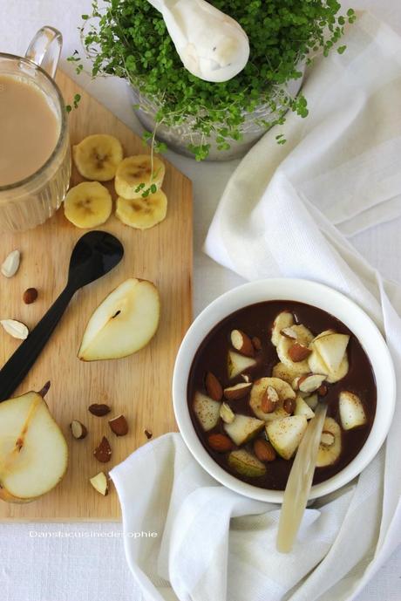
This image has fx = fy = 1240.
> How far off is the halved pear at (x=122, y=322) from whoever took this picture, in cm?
80.2 centimetres
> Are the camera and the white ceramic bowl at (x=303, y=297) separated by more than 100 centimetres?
no
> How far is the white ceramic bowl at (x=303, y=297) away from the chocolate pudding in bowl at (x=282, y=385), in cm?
6.0 centimetres
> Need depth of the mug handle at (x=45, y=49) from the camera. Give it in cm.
81.1 centimetres
